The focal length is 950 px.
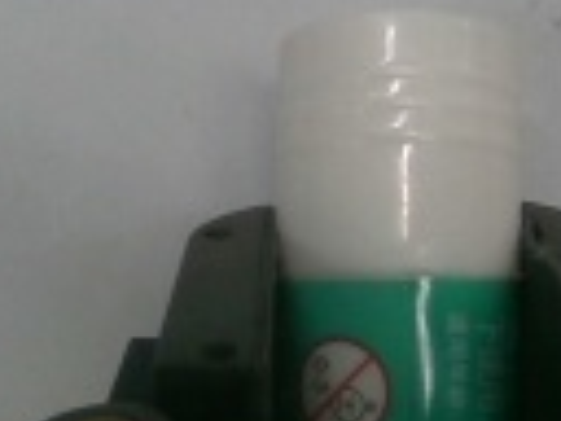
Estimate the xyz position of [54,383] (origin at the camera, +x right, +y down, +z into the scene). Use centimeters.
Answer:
(-2.8, 2.1, 11.8)

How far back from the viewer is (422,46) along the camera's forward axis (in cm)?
8.8

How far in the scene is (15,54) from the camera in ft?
0.405

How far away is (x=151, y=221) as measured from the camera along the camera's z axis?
0.389 feet

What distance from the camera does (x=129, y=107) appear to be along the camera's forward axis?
0.121 m

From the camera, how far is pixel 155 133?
120 millimetres

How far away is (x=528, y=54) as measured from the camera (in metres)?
0.115

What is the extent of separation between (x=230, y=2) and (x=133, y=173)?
25 mm

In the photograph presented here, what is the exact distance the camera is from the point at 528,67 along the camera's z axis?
0.114 meters

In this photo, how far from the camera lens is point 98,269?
0.119 metres

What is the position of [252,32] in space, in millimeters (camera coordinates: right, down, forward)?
(-3, -22, 120)

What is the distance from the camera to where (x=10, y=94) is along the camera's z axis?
4.83 inches

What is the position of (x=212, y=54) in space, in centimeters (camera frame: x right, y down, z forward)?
(-0.8, -1.9, 12.0)
